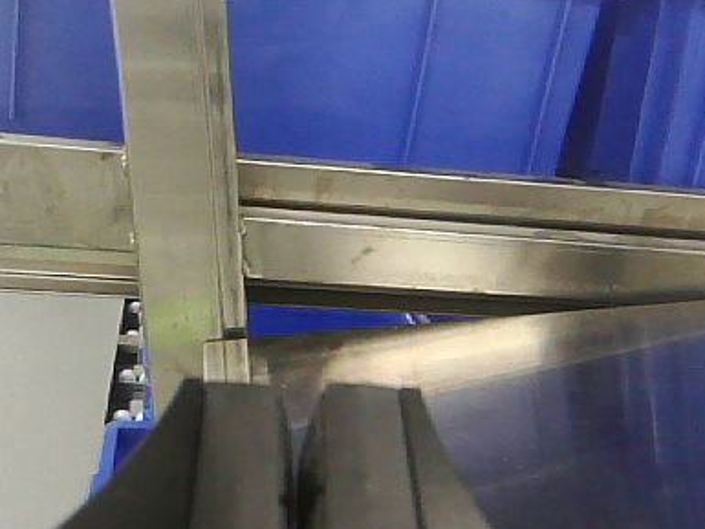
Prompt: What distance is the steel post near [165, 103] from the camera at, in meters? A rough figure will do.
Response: It's roughly 0.47 m from the lens.

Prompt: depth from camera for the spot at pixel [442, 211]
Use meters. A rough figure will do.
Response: Maybe 0.57 m.

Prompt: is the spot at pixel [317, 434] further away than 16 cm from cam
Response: no

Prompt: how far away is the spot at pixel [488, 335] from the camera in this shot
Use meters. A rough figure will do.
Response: That's 0.53 m.

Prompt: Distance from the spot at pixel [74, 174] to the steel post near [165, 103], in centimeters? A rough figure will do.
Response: 9 cm or so.

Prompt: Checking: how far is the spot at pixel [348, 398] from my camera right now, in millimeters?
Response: Depth: 106 mm.

